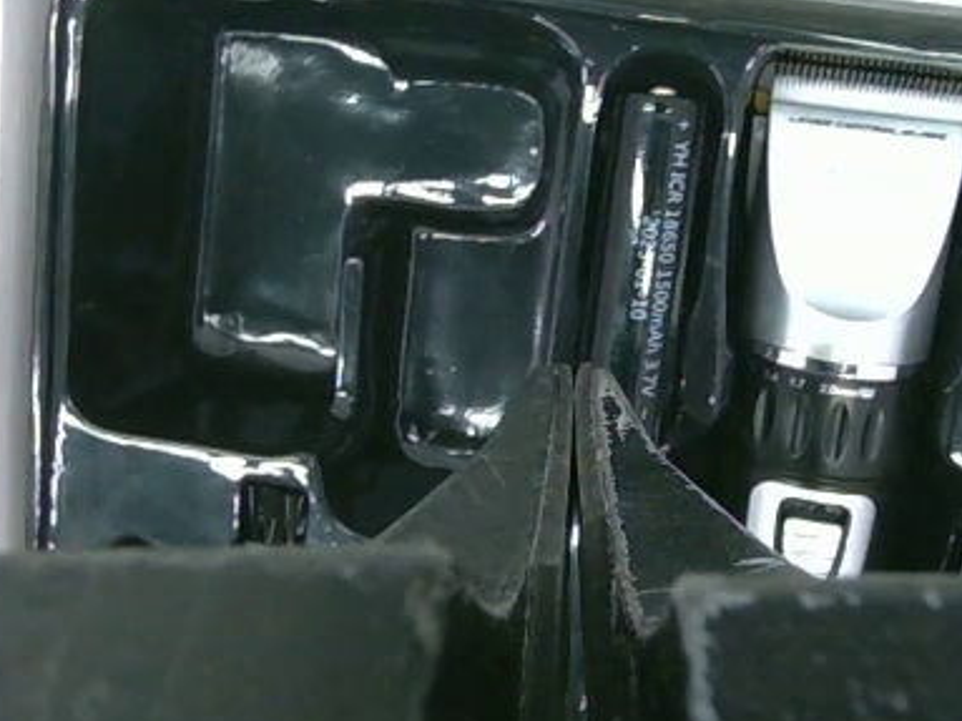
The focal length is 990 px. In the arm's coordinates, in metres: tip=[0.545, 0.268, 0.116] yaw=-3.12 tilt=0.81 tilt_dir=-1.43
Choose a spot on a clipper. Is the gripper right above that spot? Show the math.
Clipper: pixel (862, 146)
Where the gripper would land: (607, 344)
Gap right in the image ≈ 0.049 m
Gap up in the image ≈ 0.038 m
Image right, in the arm's axes = (cos(yaw), sin(yaw)) = (cos(-3.12), sin(-3.12)) = (-1.000, -0.022)
Image up, in the arm's axes = (-sin(yaw), cos(yaw)) = (0.022, -1.000)
Move = gap right × image right + gap up × image up = 0.049 × (-1.000, -0.022) + 0.038 × (0.022, -1.000) = (-0.048, -0.039) m
New position = tip + move = (0.545, 0.268) + (-0.048, -0.039) = (0.497, 0.229) m
Distance to move = √((-0.048)² + (-0.039)²) = 0.062 m
Lined up (within 0.02 m)? 0.062 ≥ 0.02, so no
